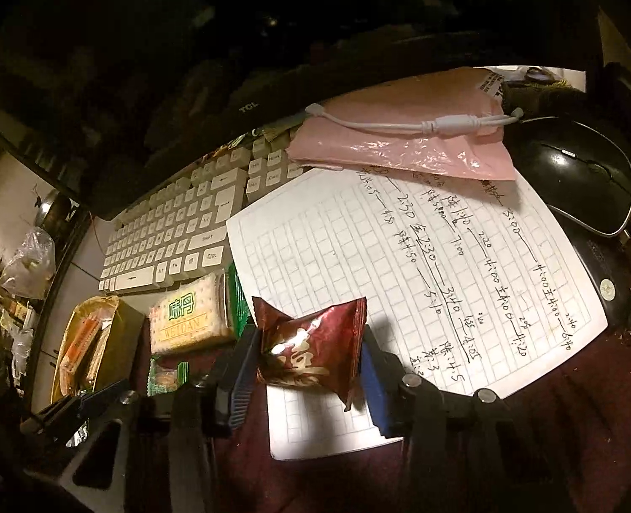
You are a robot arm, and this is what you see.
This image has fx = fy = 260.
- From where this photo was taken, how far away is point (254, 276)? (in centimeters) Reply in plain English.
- The camera is 15.6 centimetres from point (254, 276).
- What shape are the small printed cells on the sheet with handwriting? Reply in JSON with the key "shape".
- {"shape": "rectangular"}
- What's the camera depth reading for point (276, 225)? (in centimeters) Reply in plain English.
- 16.1 centimetres, roughly.
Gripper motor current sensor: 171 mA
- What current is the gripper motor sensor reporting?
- 171 mA
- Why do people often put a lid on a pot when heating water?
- A lid keeps heat in, so the water boils sooner.
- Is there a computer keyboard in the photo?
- Yes, there is.
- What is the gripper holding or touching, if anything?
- A shiny dark red wrapped snack
